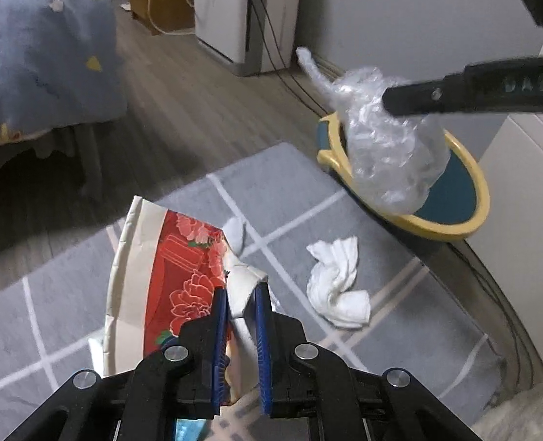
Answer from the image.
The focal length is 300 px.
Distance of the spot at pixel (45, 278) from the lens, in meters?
Approximately 0.241 meters
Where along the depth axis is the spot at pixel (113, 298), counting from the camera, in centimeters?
Approximately 10.9 centimeters
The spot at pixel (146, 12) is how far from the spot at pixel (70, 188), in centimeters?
Approximately 109.3 centimeters
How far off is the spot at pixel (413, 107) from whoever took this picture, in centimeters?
Approximately 14.5 centimeters
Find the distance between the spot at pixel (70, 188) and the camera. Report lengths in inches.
Approximately 23.3 inches
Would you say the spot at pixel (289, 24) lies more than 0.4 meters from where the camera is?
Yep
